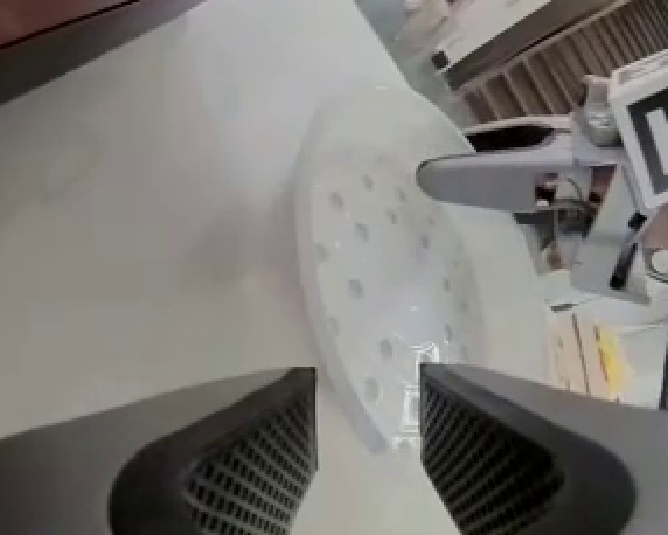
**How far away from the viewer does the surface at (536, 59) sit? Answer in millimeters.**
2098 mm

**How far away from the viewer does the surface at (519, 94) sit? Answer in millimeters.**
2073 mm

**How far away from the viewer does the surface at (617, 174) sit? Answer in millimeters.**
147 mm

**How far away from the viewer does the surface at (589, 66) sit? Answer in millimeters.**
2251 mm

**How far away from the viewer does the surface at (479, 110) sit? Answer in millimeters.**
1998 mm

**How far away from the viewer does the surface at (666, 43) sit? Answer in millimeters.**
2618 mm

